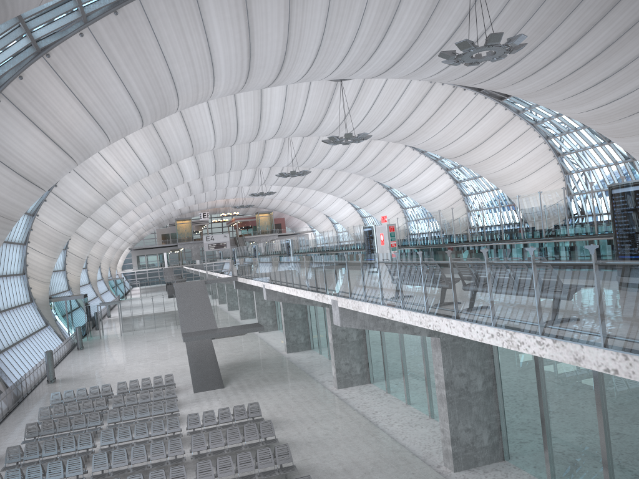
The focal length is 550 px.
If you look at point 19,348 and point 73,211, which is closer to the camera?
point 19,348

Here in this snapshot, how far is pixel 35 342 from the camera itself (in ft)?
126

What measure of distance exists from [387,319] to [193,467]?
25.6 feet

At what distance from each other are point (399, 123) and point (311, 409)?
35.2 m

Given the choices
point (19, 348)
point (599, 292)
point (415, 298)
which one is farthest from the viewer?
point (19, 348)

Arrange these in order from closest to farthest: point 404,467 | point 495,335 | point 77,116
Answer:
1. point 495,335
2. point 404,467
3. point 77,116

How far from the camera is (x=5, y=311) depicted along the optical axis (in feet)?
116

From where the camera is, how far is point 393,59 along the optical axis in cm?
3325

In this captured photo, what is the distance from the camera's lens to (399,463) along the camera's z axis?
51.0 ft

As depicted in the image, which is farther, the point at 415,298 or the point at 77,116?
the point at 77,116

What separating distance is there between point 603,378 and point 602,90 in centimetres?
3083

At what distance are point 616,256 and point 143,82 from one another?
2507cm

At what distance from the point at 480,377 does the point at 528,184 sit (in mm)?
45240

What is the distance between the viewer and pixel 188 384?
27930mm

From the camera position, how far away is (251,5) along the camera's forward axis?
2539 cm

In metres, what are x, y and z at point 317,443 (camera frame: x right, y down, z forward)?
(-0.05, 6.54, 17.77)

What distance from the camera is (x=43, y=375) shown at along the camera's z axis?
33.8 m

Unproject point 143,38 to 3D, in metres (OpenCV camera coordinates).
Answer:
(-7.75, -8.82, 24.33)

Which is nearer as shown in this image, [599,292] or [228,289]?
[599,292]

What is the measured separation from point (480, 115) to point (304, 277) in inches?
1516

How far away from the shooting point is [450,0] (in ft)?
94.4

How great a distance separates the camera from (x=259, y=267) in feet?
80.4

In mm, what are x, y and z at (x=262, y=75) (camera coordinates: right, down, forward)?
(-3227, -9259, 31280)
